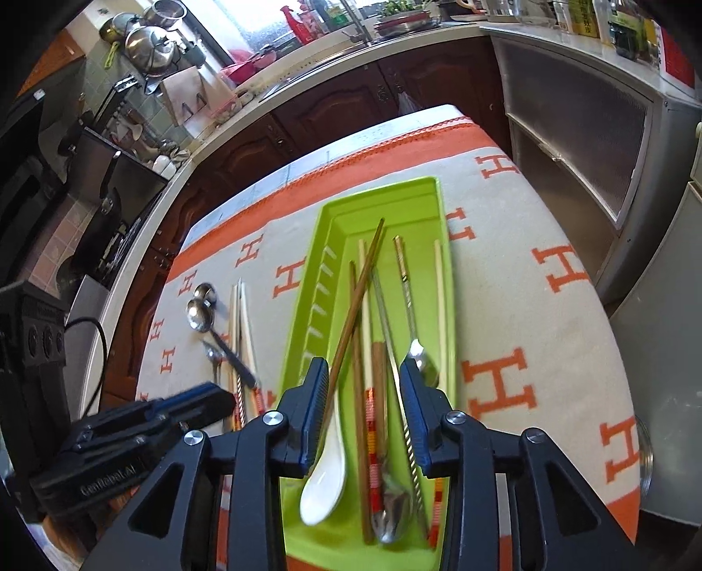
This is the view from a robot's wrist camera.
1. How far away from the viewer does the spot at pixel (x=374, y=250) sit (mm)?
~251 mm
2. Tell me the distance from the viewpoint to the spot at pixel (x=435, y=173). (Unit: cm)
~28.5 cm
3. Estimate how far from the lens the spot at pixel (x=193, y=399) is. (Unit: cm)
~13.4 cm
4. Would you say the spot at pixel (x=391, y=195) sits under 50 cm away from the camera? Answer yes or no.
yes
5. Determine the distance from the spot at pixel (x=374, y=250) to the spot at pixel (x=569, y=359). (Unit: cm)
~19.2 cm
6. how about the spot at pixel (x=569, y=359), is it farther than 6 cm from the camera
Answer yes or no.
yes
